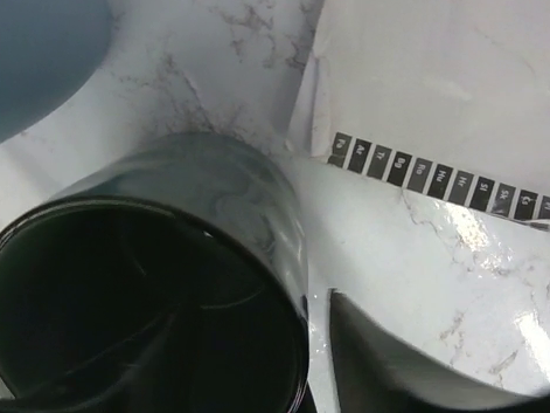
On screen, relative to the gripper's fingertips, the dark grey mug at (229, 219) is higher.
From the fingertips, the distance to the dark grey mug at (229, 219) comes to 0.047 meters.
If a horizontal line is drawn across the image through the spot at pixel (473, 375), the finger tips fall above it.
